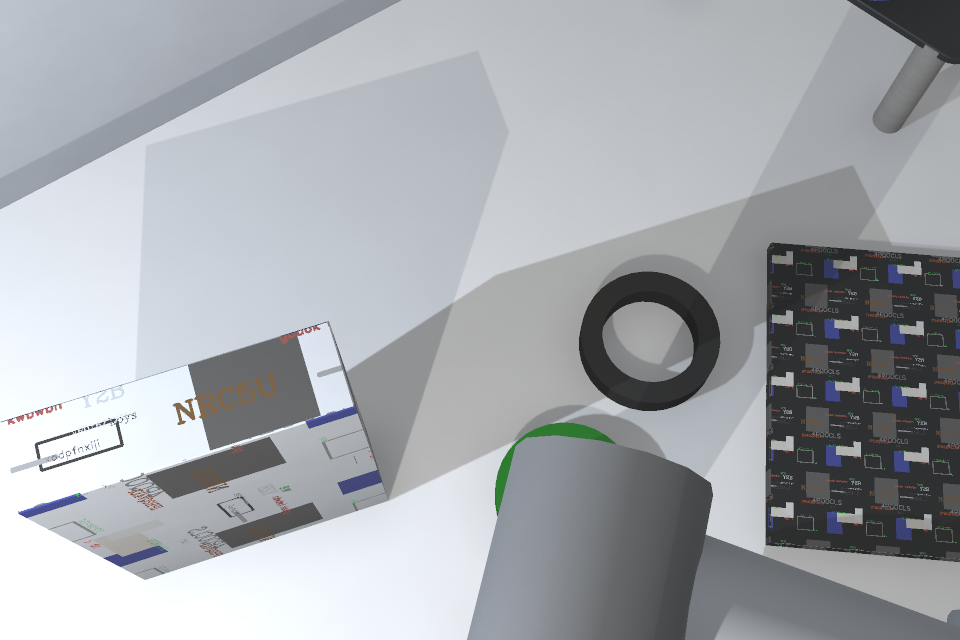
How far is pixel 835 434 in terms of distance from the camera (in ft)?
3.054

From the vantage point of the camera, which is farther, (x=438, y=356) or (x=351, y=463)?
(x=438, y=356)

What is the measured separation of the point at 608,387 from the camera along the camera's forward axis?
36.75 inches

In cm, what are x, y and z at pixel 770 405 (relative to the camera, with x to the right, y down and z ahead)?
(22.7, 6.7, 94.0)

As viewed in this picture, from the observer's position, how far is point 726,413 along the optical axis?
0.951 meters

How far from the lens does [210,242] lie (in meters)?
1.000

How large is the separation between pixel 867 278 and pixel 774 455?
0.171 meters

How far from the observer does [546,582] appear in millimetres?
355

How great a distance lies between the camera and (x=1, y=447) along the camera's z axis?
94.0 cm

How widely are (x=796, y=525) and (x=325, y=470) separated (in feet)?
1.202

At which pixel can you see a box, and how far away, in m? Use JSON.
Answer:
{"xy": [199, 456], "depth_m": 0.666}

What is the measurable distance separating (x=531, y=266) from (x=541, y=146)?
112 mm

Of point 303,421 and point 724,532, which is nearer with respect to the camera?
point 303,421

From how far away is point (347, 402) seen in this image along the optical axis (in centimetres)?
67.6

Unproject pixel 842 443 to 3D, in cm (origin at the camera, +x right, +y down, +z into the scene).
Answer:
(28.0, 9.6, 92.8)

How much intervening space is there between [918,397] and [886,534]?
0.114 m

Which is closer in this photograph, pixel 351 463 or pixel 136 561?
pixel 351 463

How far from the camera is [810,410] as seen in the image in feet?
3.075
